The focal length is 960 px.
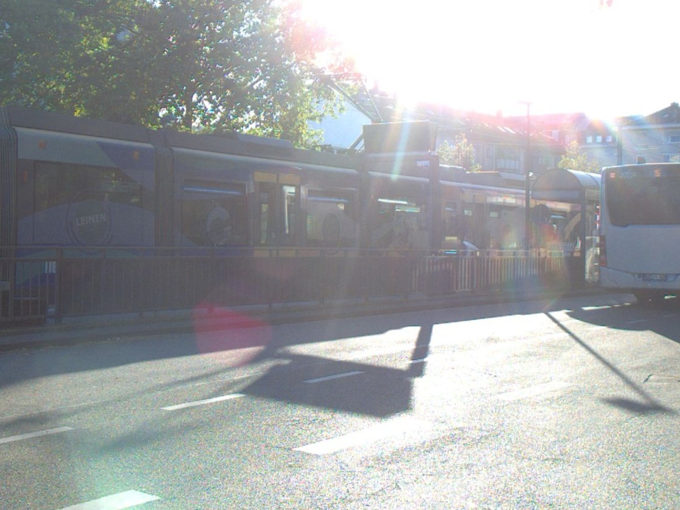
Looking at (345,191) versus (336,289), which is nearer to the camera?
(336,289)

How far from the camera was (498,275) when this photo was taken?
22426 mm

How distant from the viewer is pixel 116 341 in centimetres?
1203

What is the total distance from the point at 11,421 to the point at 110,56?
3399 centimetres

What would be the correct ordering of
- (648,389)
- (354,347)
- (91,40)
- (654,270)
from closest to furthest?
(648,389)
(354,347)
(654,270)
(91,40)

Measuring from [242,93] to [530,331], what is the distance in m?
23.4

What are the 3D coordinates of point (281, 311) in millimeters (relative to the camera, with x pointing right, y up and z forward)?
(-945, -878, 15524)

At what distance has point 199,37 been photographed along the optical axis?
125 feet

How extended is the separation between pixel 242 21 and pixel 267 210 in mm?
20886

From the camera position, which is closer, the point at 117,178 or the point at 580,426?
the point at 580,426

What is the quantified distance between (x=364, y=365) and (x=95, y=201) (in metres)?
6.87

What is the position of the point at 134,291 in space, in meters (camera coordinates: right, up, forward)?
(-2.84, -0.48, 13.11)

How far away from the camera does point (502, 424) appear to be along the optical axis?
7.78 metres

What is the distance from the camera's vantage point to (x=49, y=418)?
24.6 ft

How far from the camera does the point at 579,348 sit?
1318 cm

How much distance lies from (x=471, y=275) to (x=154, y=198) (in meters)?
7.63

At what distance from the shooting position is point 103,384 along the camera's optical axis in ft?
29.7

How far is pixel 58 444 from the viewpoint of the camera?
669 centimetres

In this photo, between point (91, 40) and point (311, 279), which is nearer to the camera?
point (311, 279)

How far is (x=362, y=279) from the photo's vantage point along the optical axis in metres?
17.7

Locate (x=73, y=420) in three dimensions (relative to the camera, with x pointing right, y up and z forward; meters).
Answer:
(-2.08, -1.23, 7.41)

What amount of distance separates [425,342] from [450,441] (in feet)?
20.4

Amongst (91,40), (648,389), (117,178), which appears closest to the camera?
(648,389)
